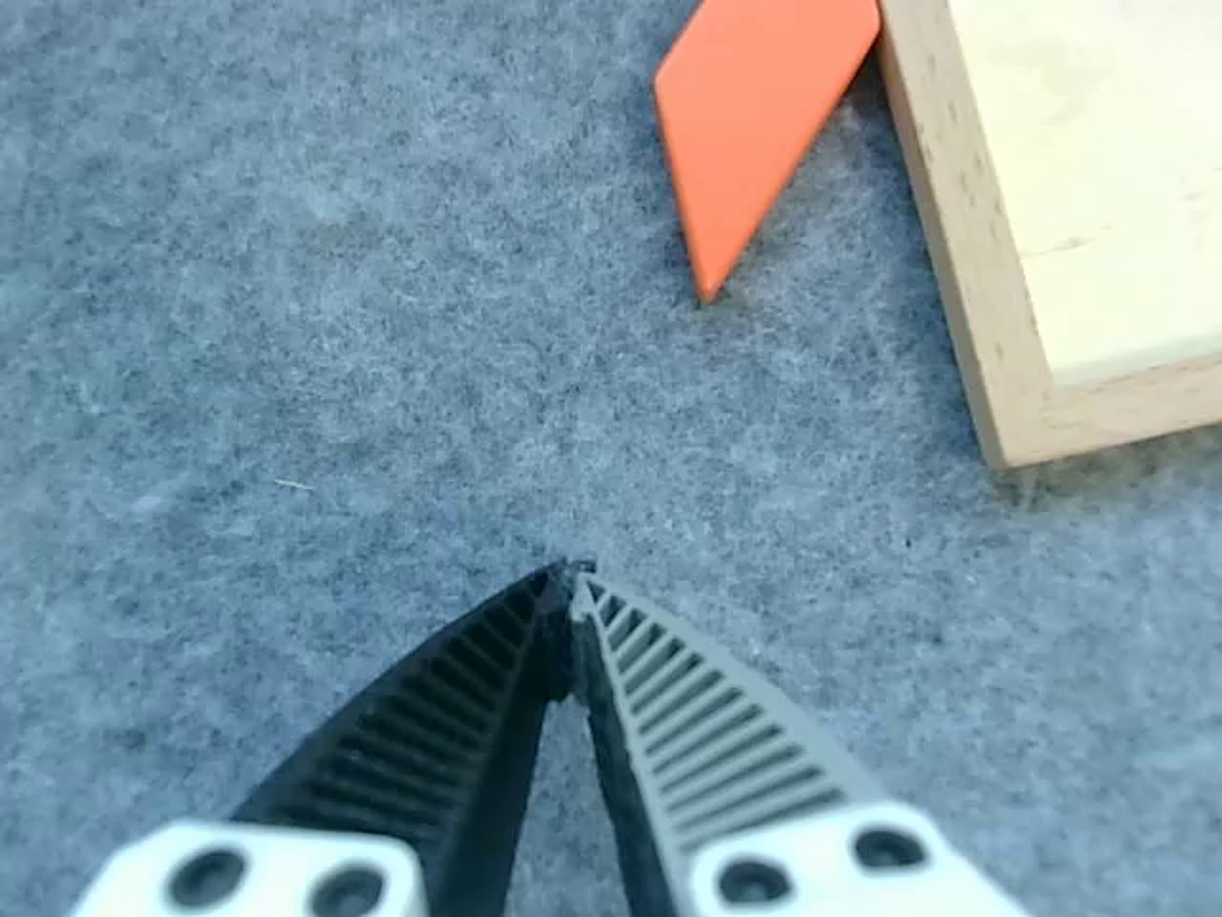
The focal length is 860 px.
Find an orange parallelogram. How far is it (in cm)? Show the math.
Location: (757, 71)
Opposite edges: (658, 68), (800, 158)
Apparent span = sqrt((800 - 658)^2 + (158 - 68)^2) = 168 px
Physical span ≈ 2.5 cm
Depth = focal length * physical span / apparent span = 860 * 2.5 / 168 = 12.8 cm
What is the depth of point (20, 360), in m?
0.148
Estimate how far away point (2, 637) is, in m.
0.145
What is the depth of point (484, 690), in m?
0.101
